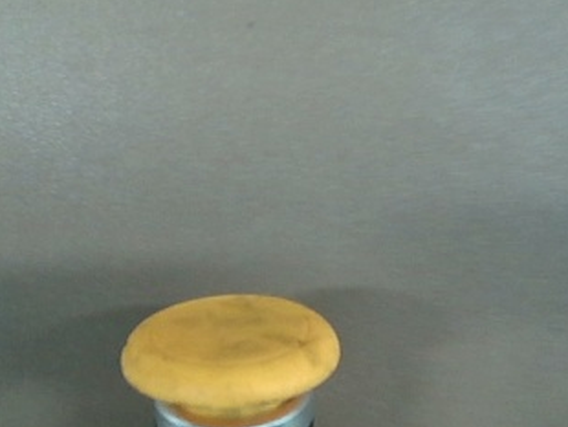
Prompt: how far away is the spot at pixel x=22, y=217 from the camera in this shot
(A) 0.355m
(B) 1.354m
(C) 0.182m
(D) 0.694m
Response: C

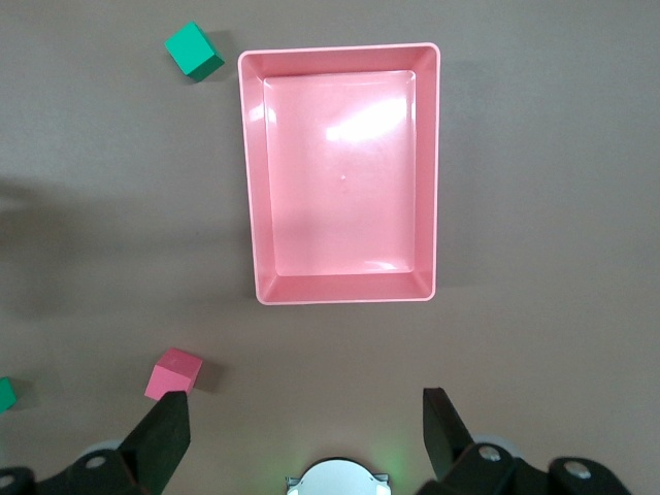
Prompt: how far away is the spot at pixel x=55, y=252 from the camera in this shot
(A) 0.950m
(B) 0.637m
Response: B

